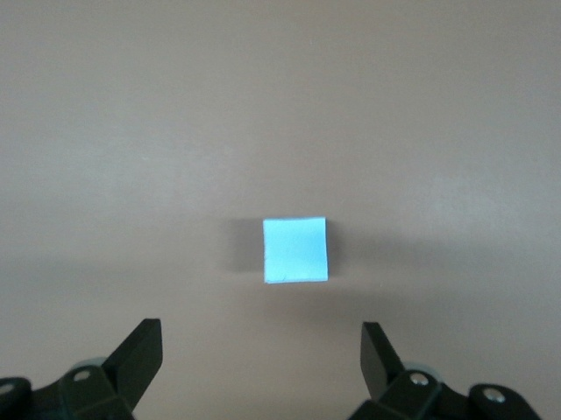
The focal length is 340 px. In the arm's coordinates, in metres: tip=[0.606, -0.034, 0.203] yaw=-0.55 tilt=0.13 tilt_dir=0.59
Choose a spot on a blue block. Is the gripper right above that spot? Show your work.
Blue block: pixel (294, 241)
Going straight down, the gripper lands at: (264, 275)
Error right in the picture ~ 0.028 m
Error up in the picture ~ 0.041 m
Picture right, in the arm's axes = (cos(yaw), sin(yaw)) = (cos(-0.55), sin(-0.55)) = (0.853, -0.523)
Picture up, in the arm's axes = (-sin(yaw), cos(yaw)) = (0.523, 0.853)
Move = error right * picture right + error up * picture up = 0.028 * (0.853, -0.523) + 0.041 * (0.523, 0.853) = (0.045, 0.020) m
New position = tip + move = (0.606, -0.034) + (0.045, 0.020) = (0.651, -0.014) m
Length of the move = sqrt(0.045**2 + 0.020**2) = 0.049 m
Lined up (within 0.02 m)? 0.049 >= 0.02, so no
